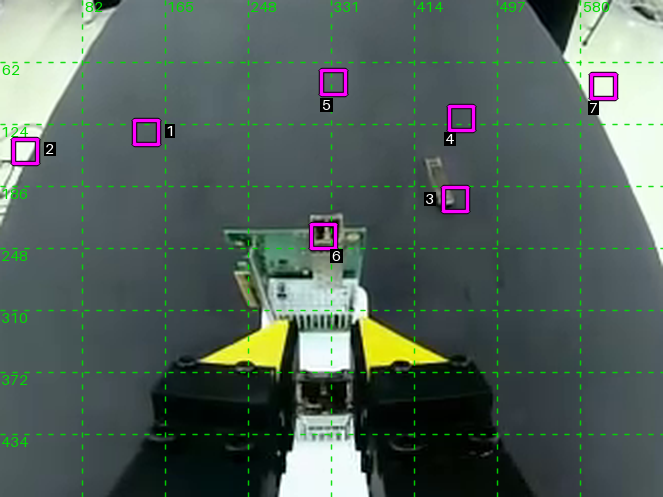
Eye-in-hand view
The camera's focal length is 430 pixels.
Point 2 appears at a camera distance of 146cm.
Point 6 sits 19cm from the camera.
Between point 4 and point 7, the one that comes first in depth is point 4.
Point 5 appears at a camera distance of 45cm.
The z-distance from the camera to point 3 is 37cm.
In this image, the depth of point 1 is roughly 42cm.
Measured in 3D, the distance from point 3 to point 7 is 182cm.
